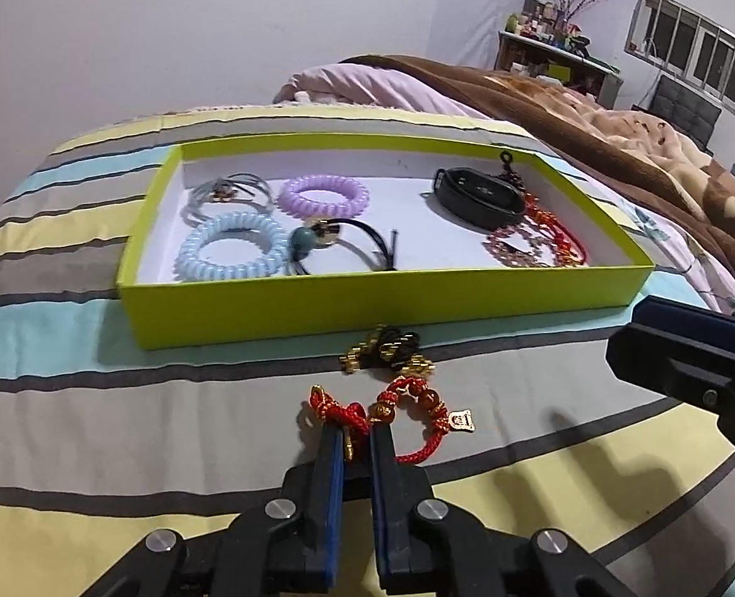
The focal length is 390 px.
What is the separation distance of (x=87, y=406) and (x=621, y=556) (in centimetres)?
21.4

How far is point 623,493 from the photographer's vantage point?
4.65 inches

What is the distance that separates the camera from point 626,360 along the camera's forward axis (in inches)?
4.00

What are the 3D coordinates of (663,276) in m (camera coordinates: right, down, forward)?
(0.239, -0.024, 0.247)

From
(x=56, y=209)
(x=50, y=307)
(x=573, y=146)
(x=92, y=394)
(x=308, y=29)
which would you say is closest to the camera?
(x=92, y=394)

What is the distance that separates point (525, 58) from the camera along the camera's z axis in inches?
80.31

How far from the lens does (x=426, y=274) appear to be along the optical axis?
146 mm

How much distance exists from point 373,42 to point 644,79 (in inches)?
69.12

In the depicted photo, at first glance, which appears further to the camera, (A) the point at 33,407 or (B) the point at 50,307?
(B) the point at 50,307

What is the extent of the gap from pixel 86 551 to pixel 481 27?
2.474 m

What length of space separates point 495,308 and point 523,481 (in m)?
0.082

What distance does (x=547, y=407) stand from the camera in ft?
0.483

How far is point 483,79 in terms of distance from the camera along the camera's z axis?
690 millimetres

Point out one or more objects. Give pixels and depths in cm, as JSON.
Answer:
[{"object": "striped bedspread", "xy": [48, 396], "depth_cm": 11.6}, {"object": "lime-green tray", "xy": [382, 301], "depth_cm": 15.2}]

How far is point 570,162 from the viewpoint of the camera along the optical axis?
1.884ft

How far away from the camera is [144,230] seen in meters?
0.157

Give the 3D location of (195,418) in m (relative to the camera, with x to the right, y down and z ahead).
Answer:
(-0.062, 0.042, 0.124)

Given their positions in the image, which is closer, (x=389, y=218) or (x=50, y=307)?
(x=50, y=307)
